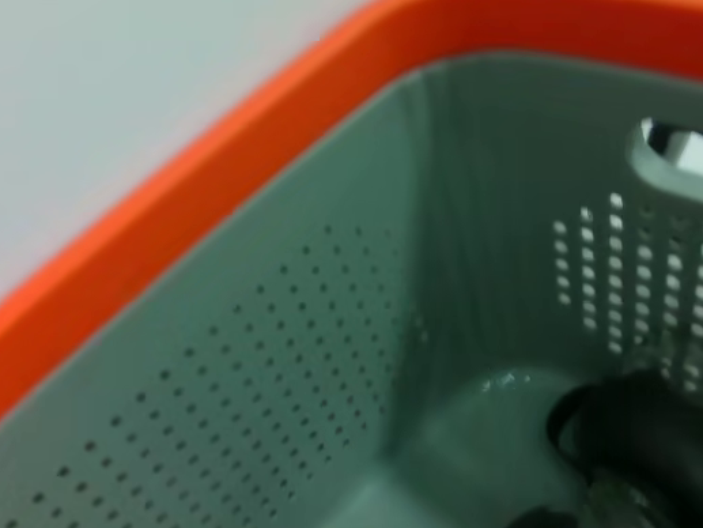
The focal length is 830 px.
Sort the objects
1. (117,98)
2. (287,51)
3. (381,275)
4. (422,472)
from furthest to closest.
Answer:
(422,472) → (381,275) → (287,51) → (117,98)

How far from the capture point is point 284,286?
0.267 m

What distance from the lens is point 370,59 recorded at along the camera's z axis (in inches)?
9.74

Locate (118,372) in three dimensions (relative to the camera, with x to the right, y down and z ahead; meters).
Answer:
(-0.066, 0.031, 0.234)

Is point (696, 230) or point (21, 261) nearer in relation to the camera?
point (21, 261)

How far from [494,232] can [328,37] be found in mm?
98

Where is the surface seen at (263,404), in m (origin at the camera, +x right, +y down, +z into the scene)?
(-0.031, 0.049, 0.286)

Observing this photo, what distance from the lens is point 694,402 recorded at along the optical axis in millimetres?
284

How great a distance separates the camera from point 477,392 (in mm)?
368

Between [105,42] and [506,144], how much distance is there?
0.129 meters

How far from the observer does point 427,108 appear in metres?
0.262

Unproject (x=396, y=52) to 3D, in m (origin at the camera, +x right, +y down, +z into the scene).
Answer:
(0.013, -0.063, 0.250)

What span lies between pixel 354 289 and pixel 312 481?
88 millimetres

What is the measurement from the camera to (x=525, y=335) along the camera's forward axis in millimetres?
345

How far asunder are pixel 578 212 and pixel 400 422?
0.125 metres

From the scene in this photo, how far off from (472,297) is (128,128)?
6.34 inches

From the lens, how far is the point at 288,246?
0.851 ft

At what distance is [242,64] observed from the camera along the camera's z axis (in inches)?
9.05

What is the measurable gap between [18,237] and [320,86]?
9.3cm

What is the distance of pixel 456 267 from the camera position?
1.024 feet

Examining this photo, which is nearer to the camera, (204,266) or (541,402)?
(204,266)

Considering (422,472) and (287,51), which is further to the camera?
(422,472)

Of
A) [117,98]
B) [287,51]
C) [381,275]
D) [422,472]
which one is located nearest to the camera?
[117,98]
